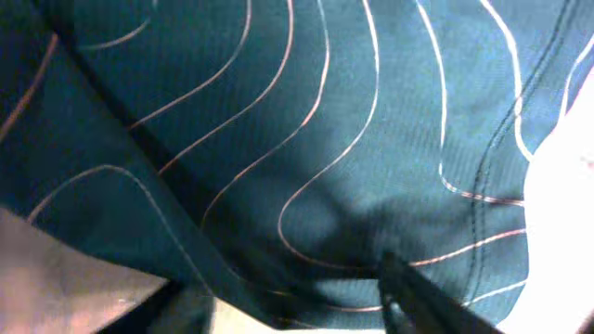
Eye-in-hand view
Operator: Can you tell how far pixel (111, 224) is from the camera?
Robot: 82mm.
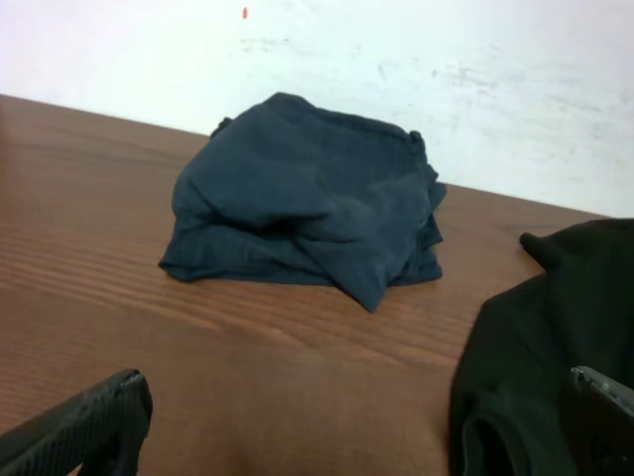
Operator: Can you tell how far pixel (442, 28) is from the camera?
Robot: 501mm.
